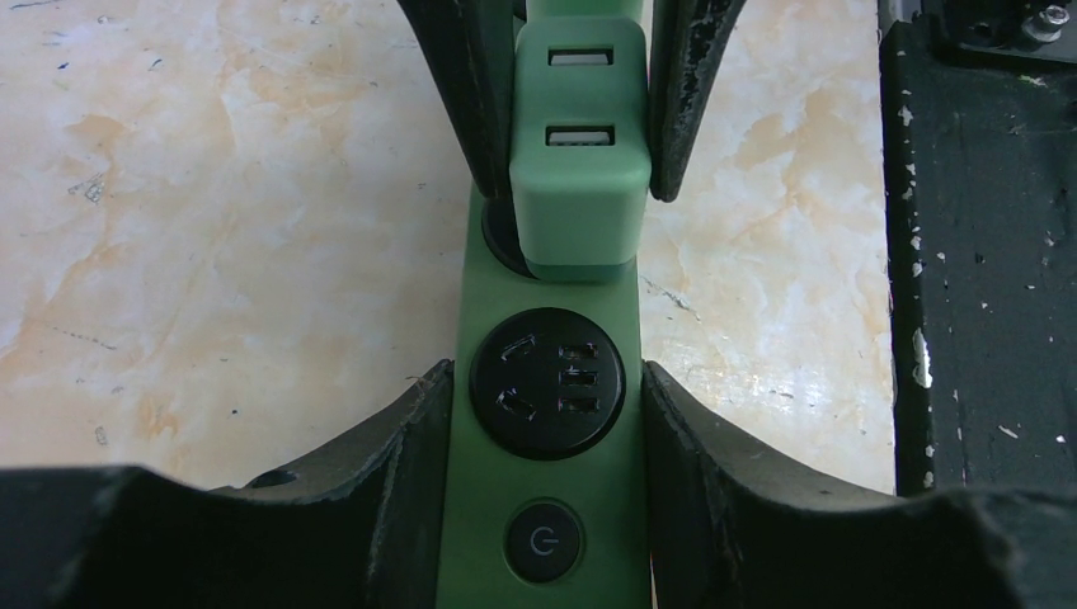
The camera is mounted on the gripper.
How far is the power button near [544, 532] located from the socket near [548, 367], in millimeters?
The distance of the power button near [544, 532] from the socket near [548, 367] is about 35 mm.
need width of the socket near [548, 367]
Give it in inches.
The socket near [548, 367] is roughly 1.4 in across.
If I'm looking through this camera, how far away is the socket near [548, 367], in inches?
The camera sees the socket near [548, 367] at a depth of 5.0 in.
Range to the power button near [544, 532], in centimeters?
The camera is separated from the power button near [544, 532] by 11.5 cm.
